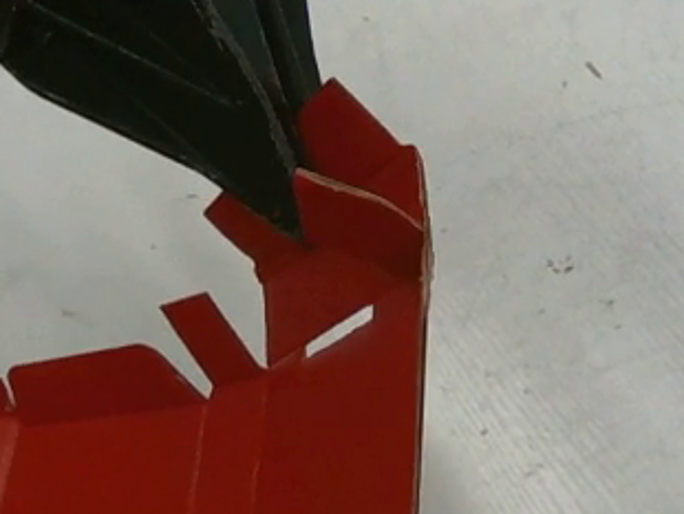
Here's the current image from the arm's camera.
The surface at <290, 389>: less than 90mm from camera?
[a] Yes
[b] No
b
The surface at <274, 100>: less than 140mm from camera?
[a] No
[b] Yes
a
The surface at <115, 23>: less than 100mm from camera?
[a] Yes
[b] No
b
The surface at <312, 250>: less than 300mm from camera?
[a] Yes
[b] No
a
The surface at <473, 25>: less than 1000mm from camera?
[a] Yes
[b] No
a
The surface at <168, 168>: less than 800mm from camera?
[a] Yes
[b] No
a
